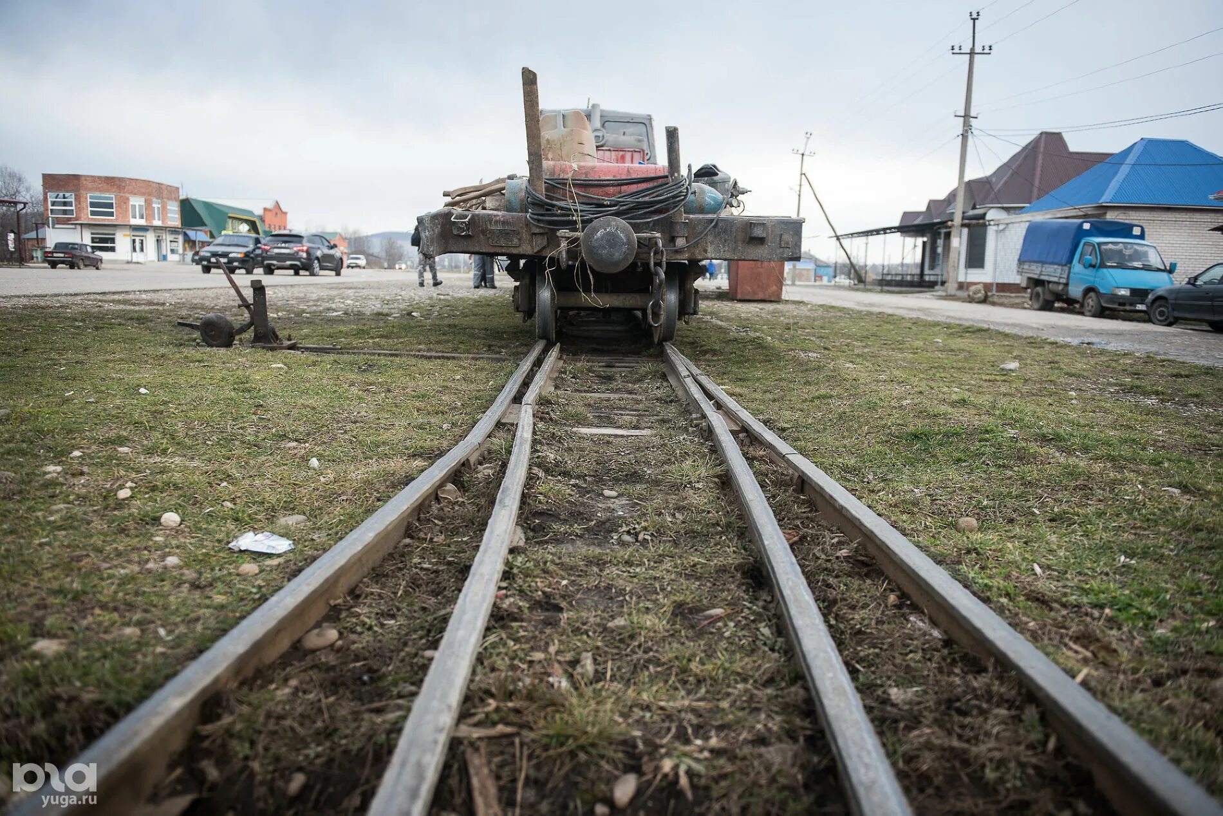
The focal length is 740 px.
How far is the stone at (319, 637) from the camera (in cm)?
209.2
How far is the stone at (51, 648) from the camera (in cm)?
189.4
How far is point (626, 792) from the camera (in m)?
1.585
